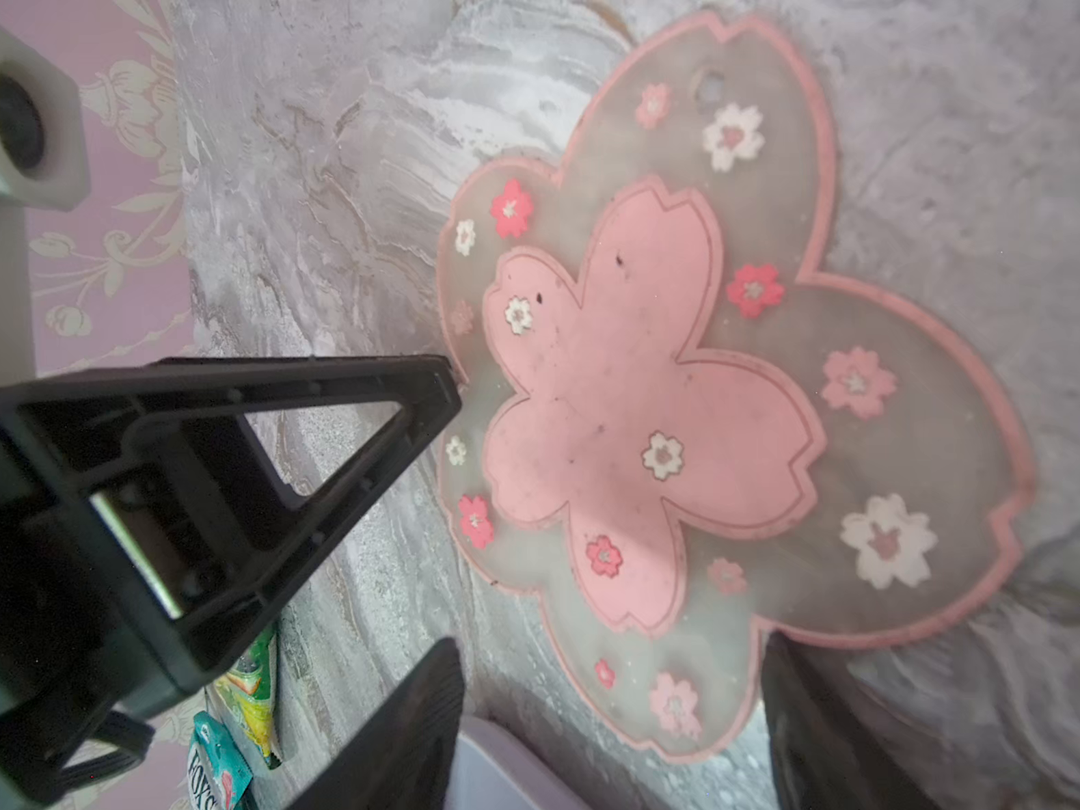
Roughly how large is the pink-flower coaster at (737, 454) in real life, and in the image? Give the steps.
True span ≈ 12.1 cm
Edges: (548, 165), (836, 646)
Apparent span = √((836 - 548)² + (646 - 165)²) = 561 px
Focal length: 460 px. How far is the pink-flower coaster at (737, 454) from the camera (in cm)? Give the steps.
Distance from the camera = focal length × true span / apparent span = 460 × 12.1 / 561 = 9.9 cm
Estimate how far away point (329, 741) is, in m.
0.271
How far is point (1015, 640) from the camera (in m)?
0.072
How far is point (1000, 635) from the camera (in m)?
0.072
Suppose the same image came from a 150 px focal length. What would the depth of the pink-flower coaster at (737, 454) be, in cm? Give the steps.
Distance from the camera = focal length × true span / apparent span = 150 × 12.1 / 561 = 3.2 cm
